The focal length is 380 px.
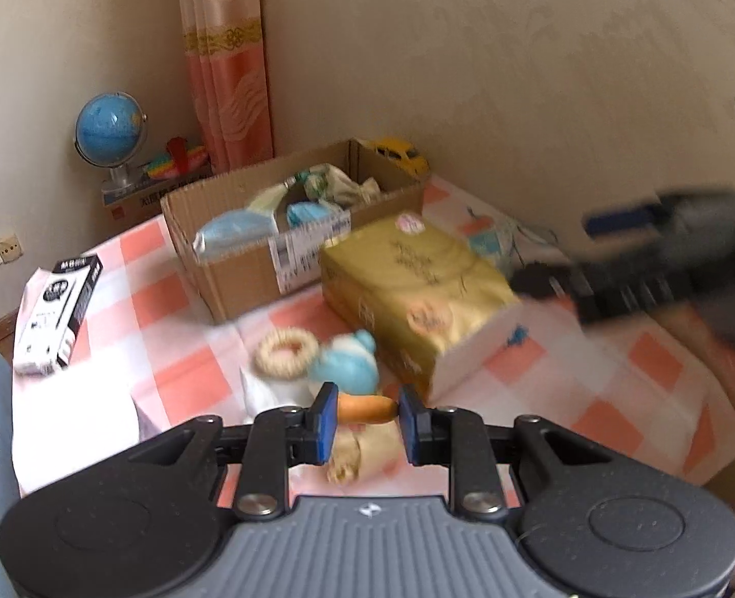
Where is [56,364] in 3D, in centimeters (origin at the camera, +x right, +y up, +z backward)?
(-28.2, -5.9, -25.5)

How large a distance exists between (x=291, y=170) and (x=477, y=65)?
9.92 inches

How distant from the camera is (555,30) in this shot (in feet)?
0.907

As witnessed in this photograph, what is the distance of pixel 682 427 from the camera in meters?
0.226

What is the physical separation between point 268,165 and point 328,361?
0.248 meters

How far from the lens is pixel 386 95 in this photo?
0.520 m

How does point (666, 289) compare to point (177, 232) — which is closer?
point (666, 289)

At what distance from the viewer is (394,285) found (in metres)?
0.257

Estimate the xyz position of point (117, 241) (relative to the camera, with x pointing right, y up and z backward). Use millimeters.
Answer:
(-311, 72, -397)

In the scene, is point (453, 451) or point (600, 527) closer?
point (600, 527)

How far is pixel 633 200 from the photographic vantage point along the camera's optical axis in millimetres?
300

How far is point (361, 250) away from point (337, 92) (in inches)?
18.48

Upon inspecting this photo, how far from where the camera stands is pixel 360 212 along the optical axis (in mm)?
322

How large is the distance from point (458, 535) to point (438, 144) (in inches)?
19.94

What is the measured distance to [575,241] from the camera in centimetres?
37.9

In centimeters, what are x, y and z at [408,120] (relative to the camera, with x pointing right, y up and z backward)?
(5.9, 25.9, -50.8)

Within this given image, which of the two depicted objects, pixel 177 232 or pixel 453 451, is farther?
pixel 177 232

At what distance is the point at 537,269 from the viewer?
0.589 feet

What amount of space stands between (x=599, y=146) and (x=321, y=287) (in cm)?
30.5

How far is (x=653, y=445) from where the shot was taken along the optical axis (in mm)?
219

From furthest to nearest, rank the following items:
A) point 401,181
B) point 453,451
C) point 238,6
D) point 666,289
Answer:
point 238,6
point 401,181
point 666,289
point 453,451

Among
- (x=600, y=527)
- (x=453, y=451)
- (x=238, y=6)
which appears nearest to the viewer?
(x=600, y=527)

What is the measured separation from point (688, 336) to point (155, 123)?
4.465 feet
